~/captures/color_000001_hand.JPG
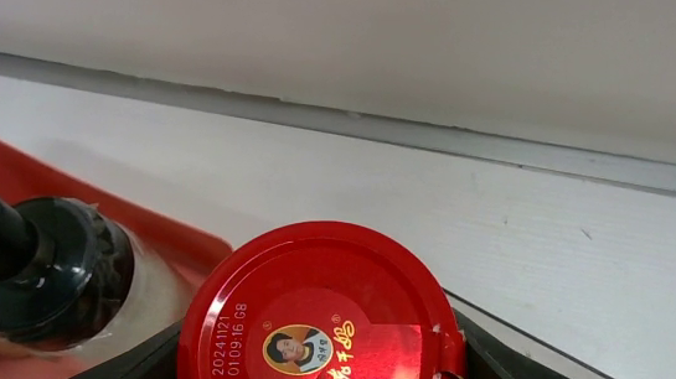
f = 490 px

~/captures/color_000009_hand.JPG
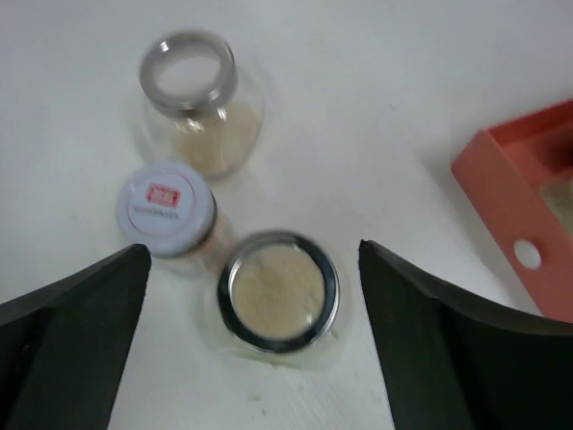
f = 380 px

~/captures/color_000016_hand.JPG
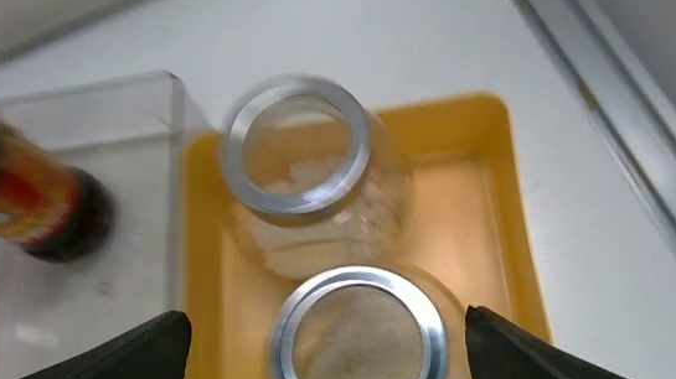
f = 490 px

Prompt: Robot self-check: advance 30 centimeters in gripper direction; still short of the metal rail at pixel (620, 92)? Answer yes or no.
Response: No

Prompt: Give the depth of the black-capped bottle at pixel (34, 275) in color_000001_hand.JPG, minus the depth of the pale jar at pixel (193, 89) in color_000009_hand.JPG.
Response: -9.8 centimeters

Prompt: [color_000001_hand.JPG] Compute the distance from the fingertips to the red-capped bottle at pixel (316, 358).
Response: 4.4 centimeters

